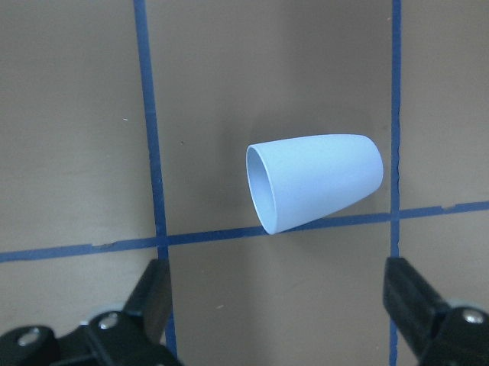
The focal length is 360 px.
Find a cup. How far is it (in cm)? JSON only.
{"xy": [302, 178], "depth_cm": 28.0}
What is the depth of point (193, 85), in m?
0.33
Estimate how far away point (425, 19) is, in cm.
35.1
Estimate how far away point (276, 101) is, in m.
0.34
